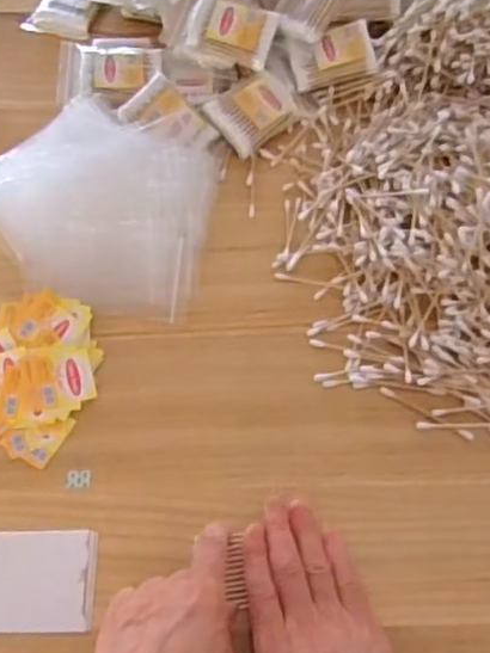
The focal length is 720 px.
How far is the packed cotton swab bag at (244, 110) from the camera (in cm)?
61.3
